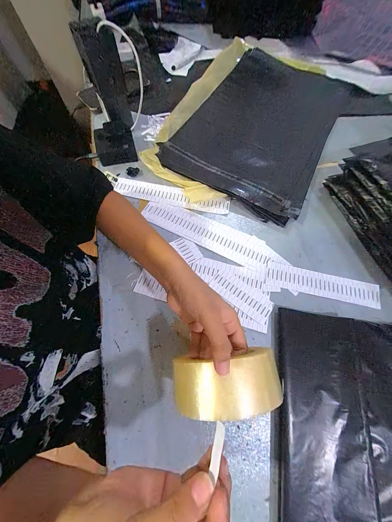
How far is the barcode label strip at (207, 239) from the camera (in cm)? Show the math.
Edge pixels: (151, 202), (287, 265)
Real size ~ 28.7 cm
Size in the image = sqrt((287 - 151)**2 + (265 - 202)**2) = 150 px
Focal length ~ 190 px
Distance = focal length * real size / size in the image = 190 * 28.7 / 150 = 36.4 cm
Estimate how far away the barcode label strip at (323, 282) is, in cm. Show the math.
Edge pixels: (266, 272), (380, 298)
Real size ~ 20.9 cm
Size in the image = sqrt((380 - 266)**2 + (298 - 272)**2) = 117 px
Distance = focal length * real size / size in the image = 190 * 20.9 / 117 = 33.9 cm
